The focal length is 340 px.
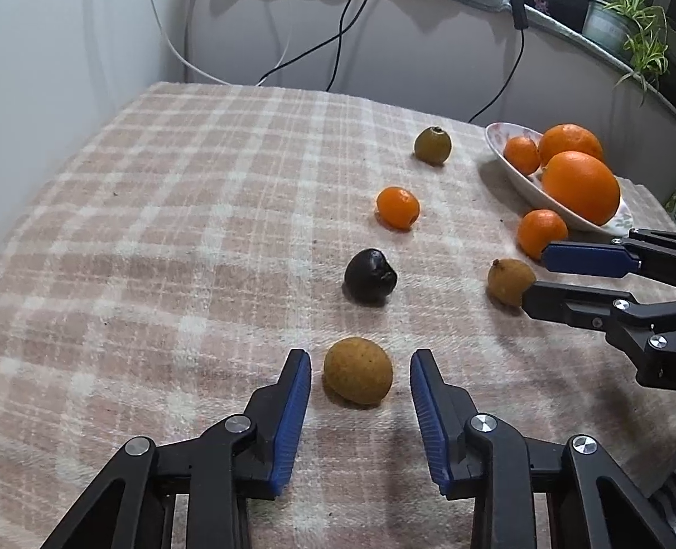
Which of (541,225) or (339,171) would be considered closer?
(541,225)

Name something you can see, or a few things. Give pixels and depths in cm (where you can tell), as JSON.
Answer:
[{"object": "dark fruit", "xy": [370, 275], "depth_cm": 16.0}, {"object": "green-brown fruit", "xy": [432, 144], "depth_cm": 26.7}, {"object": "brown round fruit", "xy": [358, 370], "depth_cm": 12.2}, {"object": "potted plant", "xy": [624, 23]}]

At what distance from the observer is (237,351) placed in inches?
5.44

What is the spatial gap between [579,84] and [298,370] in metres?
0.675

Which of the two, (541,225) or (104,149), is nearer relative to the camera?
(541,225)

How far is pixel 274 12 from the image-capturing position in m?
0.386

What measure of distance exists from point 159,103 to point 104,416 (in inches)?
12.25

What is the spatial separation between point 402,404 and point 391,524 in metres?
0.052

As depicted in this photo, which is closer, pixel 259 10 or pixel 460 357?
pixel 460 357

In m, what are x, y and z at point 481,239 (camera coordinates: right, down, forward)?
(0.099, -0.024, 0.224)

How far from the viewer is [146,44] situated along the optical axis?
29.6 centimetres

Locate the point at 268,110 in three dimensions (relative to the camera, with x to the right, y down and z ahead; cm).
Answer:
(-6.9, -15.9, 30.1)

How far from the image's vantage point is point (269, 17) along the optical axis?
0.392 metres

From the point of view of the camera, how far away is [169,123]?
263 mm

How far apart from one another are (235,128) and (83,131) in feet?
0.504

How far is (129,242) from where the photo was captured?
0.540 ft

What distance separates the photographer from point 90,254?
0.505 feet

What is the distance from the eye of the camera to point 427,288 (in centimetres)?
18.1
